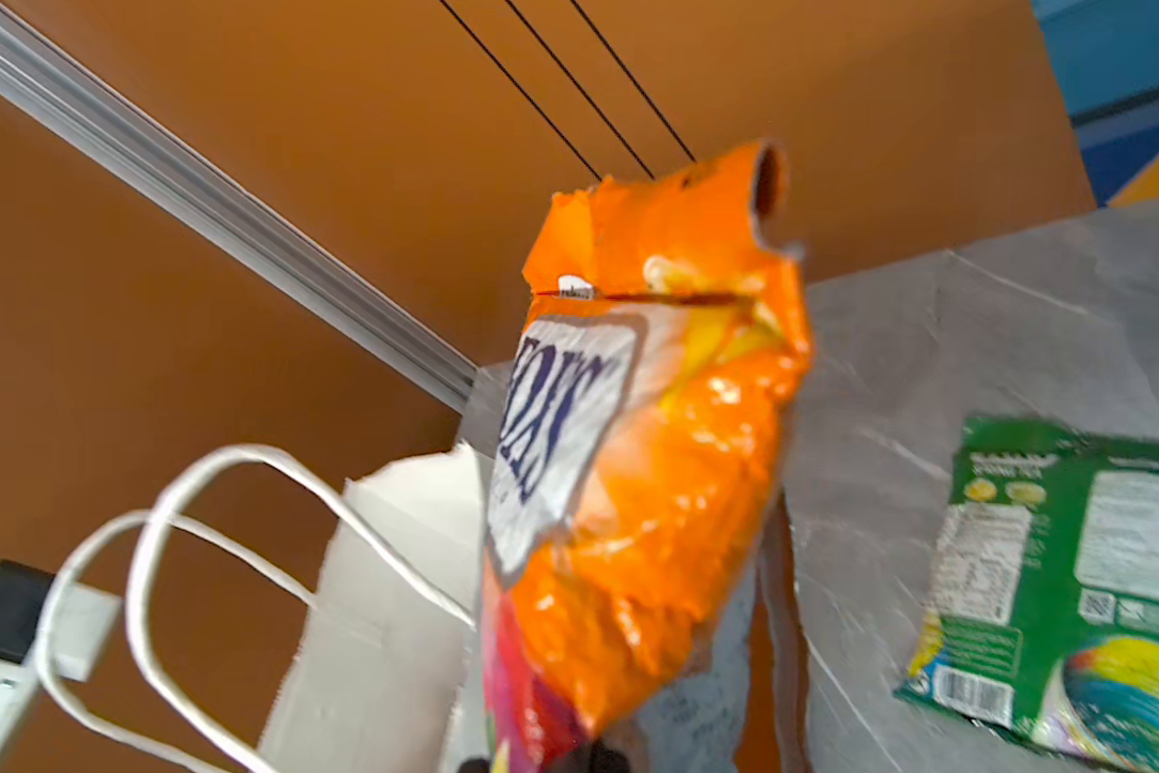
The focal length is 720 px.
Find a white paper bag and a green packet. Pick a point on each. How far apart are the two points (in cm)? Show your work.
White paper bag: pixel (362, 737), depth ≈ 34.0 cm
Green packet: pixel (1082, 621), depth ≈ 33.4 cm
Offset in the image plane ≈ 34.0 cm
Depth offset = 34.0 − 33.4 = 0.6 cm
Total distance = √(offset in the image plane² + depth offset²) = √(34.0² + 0.6²) = 34.0 cm
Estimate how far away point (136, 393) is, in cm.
62.9
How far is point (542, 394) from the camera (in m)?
0.104
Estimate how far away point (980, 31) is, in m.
0.379
